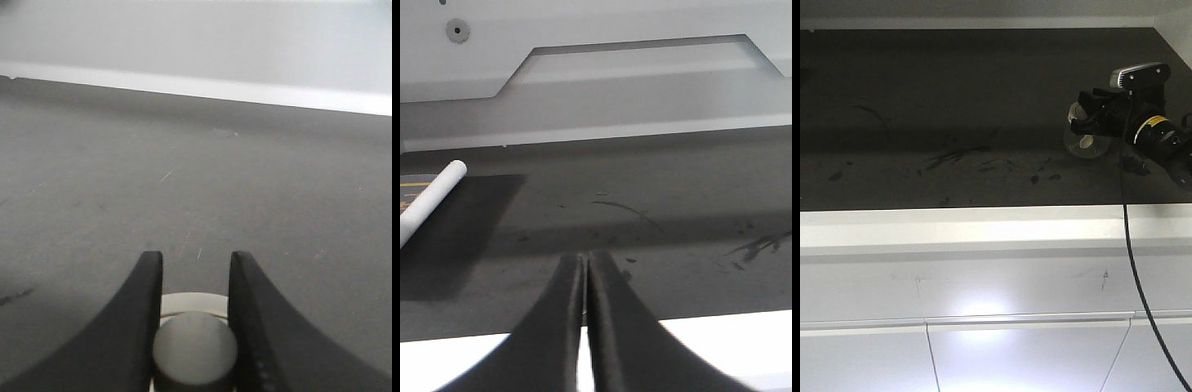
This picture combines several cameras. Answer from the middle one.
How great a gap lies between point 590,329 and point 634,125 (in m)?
0.96

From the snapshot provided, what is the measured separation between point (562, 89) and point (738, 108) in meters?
0.45

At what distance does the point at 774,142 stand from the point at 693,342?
2.323 feet

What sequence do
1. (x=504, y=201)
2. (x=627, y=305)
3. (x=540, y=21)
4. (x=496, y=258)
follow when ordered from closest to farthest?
(x=627, y=305) < (x=496, y=258) < (x=504, y=201) < (x=540, y=21)

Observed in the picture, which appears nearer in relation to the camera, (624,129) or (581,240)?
(581,240)

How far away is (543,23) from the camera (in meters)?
0.91

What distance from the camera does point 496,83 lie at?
0.95 metres

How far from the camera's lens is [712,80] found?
3.279ft

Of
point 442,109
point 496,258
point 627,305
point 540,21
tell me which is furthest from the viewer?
point 442,109

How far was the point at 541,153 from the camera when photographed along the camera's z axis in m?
0.96

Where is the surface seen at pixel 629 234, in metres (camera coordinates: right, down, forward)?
(0.047, 0.054, 0.572)

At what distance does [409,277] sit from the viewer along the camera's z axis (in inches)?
19.42

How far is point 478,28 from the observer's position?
90.0 centimetres

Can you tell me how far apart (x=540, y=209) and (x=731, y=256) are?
307mm

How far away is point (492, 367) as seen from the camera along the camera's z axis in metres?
0.06

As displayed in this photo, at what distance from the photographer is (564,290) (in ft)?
0.30

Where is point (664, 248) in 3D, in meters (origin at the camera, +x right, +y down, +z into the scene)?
(0.089, 0.069, 0.531)

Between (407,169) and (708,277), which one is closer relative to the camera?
(708,277)

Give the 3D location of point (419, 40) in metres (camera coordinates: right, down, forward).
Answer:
(-0.403, -0.355, 0.898)

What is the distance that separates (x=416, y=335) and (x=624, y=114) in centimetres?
75.5

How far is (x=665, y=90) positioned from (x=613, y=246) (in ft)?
1.93

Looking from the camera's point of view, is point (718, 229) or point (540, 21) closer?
point (718, 229)

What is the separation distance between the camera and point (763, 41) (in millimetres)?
957
